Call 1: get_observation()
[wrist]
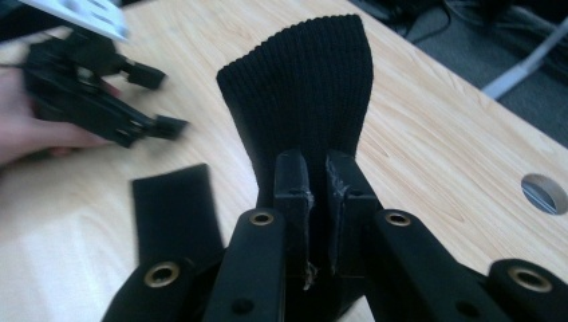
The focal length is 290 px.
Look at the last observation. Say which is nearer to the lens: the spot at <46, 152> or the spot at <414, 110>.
The spot at <46, 152>.
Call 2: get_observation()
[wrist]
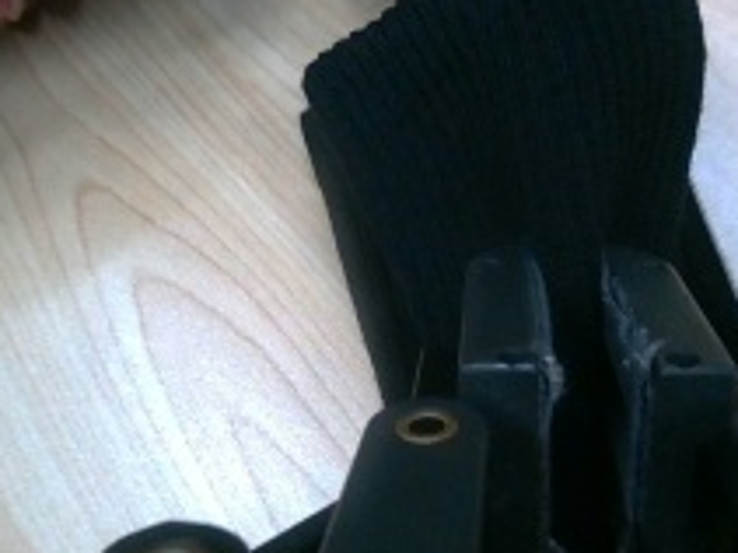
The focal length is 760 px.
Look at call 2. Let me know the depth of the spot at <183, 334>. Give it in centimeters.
Approximately 17 centimetres.
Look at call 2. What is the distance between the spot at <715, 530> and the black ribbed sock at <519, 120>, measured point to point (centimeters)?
Approximately 6 centimetres.
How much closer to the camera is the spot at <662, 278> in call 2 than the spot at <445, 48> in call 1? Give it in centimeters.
145 centimetres.
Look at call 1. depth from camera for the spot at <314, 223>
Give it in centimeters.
Approximately 9 centimetres.
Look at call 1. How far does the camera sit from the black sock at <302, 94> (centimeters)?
Approximately 11 centimetres.
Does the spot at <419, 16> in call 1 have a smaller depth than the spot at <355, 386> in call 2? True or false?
False.
